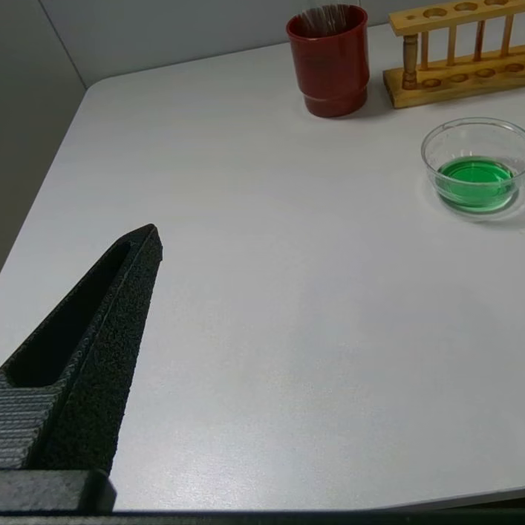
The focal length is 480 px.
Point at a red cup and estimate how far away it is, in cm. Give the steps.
Position in the image: (332, 70)
Edges: (296, 70), (367, 54)
Size in the image = √((367 - 296)² + (70 - 54)²) = 73 px
Actual size ≈ 7.3 cm
Depth = focal length · actual size / size in the image = 480 · 7.3 / 73 = 48.0 cm
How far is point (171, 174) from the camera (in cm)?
49.0
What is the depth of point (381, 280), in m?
0.35
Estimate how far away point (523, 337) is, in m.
0.30
